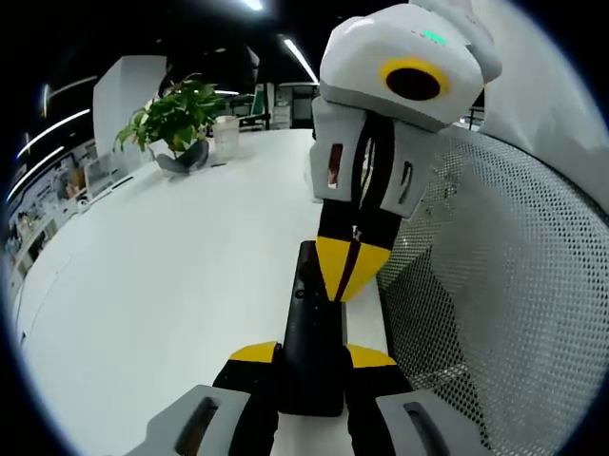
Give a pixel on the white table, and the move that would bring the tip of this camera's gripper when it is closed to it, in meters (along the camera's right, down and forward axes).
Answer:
[162, 275], offset (-0.165, -0.017, 0.048)

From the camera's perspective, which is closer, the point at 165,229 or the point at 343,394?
the point at 343,394

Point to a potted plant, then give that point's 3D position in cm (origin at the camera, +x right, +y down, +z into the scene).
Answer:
[173, 118], at (-41.1, -37.1, 38.5)

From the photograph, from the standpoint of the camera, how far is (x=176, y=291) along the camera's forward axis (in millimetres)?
159

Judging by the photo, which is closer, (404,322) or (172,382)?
(172,382)

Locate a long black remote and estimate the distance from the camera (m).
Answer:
(306, 328), 0.117 m

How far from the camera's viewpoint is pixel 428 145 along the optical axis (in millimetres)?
99

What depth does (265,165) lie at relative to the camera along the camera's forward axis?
0.471 metres

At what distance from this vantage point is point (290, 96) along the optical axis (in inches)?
194.75

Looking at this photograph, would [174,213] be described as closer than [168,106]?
Yes

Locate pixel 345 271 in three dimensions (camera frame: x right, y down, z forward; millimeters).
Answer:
(20, 17, 130)

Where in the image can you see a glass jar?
(225, 134)

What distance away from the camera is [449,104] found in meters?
0.065

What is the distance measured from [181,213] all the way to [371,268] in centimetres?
31.3

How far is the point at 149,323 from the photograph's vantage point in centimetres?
12.6

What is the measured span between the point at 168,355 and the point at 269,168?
432 millimetres

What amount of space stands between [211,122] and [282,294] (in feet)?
1.993

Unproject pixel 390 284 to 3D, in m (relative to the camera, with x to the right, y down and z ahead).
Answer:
(0.076, 0.039, 0.192)

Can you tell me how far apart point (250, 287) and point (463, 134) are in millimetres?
270

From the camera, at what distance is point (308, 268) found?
0.160 metres

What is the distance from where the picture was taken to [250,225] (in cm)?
24.9
